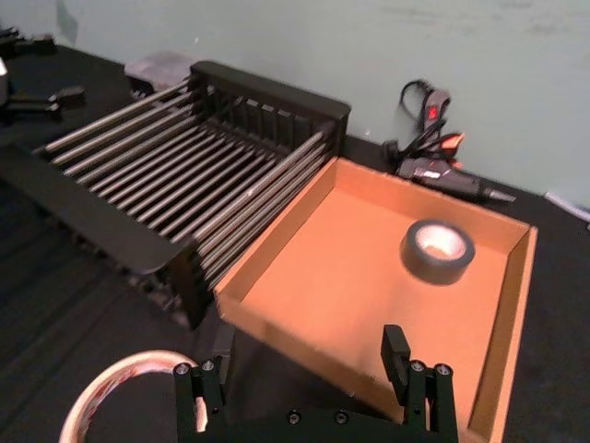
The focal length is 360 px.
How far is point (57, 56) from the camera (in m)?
0.710
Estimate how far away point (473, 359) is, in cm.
27.2
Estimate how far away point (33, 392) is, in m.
0.251
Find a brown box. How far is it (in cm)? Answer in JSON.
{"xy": [316, 288], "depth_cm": 31.7}
